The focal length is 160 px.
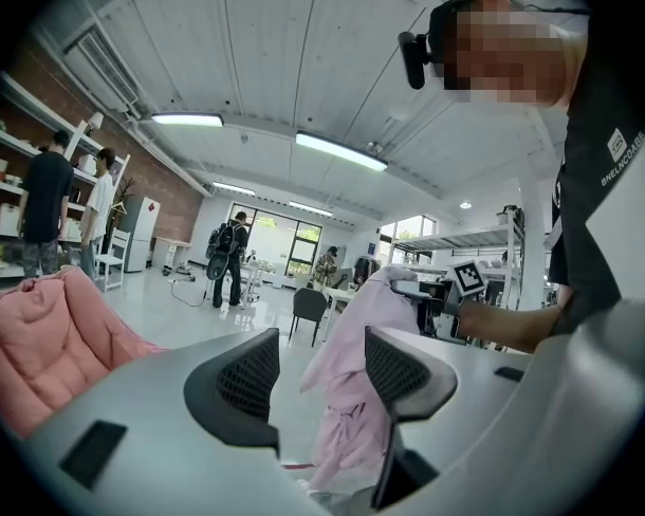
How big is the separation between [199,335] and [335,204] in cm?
418.8

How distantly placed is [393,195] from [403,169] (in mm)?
902

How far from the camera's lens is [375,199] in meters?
3.767

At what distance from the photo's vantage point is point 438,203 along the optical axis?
9.484ft

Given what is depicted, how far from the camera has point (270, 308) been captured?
336.6cm

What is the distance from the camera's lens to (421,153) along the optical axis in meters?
1.906

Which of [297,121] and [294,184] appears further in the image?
[294,184]

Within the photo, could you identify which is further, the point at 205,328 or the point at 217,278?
the point at 217,278

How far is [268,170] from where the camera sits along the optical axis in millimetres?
3498

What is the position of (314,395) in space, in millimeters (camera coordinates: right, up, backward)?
(-79, -1396, -1333)

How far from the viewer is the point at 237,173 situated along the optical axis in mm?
3674

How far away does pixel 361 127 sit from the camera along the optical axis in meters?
1.746

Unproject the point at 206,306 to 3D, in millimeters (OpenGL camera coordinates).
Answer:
(-2074, -883, -2455)

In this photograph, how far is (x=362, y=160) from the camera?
1899 millimetres

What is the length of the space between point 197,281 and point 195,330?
2.268m

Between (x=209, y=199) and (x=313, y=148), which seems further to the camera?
(x=209, y=199)

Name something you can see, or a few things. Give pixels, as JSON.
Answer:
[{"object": "hanging cloth", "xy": [349, 397]}]

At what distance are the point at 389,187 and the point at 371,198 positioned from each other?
754mm
